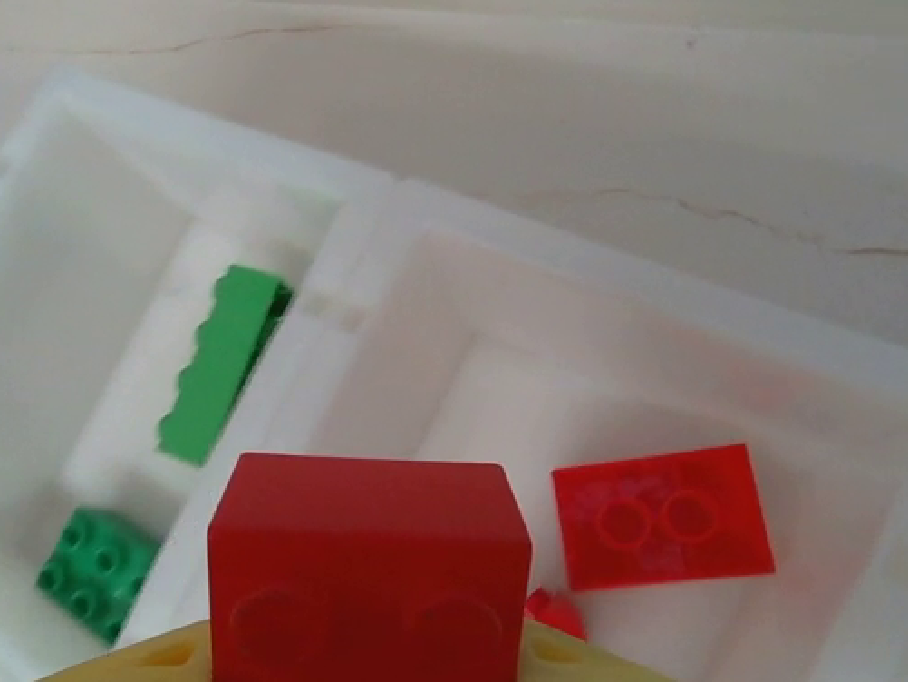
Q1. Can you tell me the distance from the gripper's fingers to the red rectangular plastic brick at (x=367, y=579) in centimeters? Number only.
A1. 3

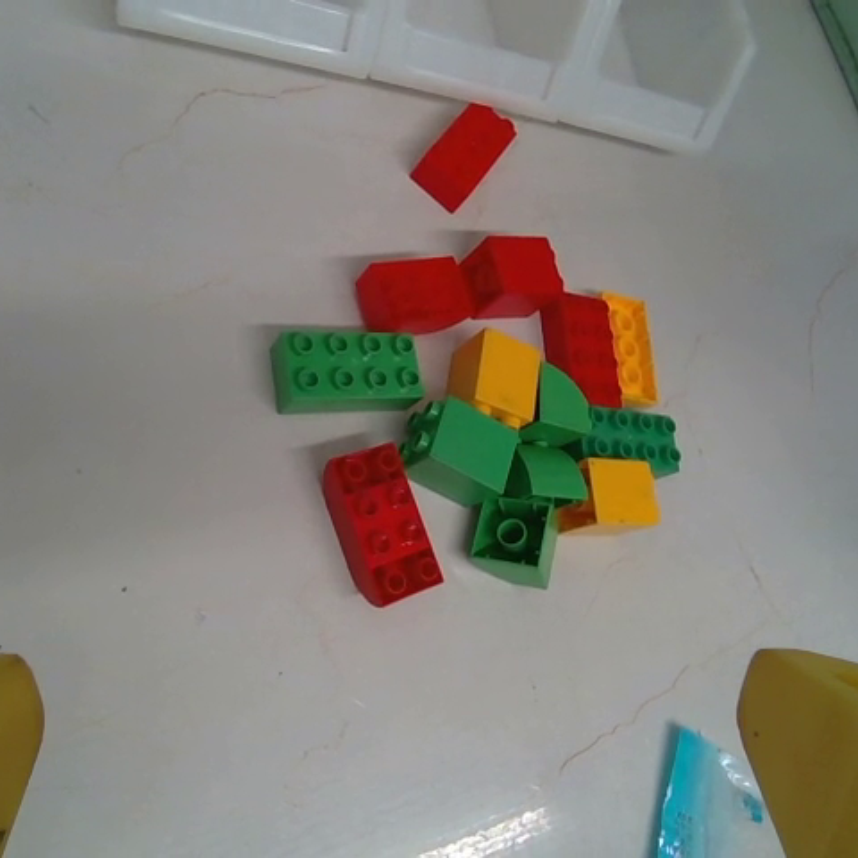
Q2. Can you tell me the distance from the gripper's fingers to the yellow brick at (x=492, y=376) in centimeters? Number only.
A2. 24

